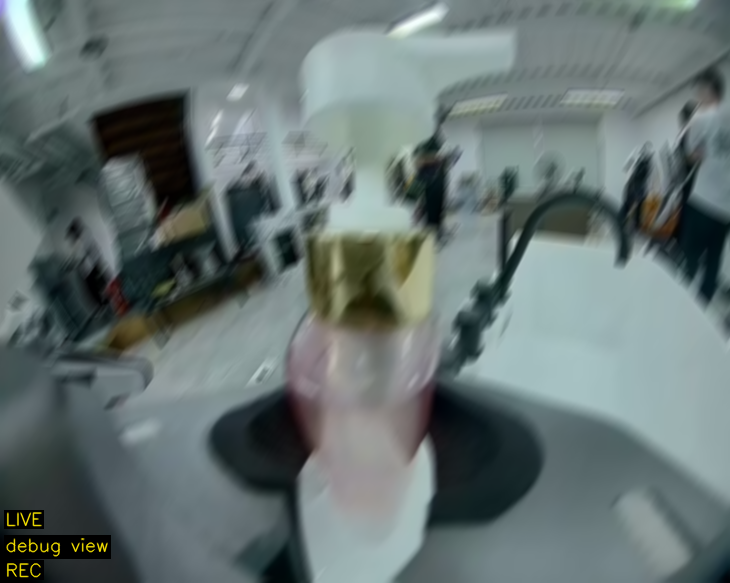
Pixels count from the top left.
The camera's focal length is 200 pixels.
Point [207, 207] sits 2.01 m from the camera.
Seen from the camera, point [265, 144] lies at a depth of 2.24 m.
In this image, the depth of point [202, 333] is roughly 1.72 m.
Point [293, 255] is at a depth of 2.39 m.
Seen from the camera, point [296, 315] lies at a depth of 1.71 m.
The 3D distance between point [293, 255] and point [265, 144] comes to 1.66 m.
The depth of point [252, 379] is 1.09 m.
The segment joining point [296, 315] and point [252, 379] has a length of 0.70 m.
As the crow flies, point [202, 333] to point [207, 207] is 1.48 m.
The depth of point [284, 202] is 2.52 m.
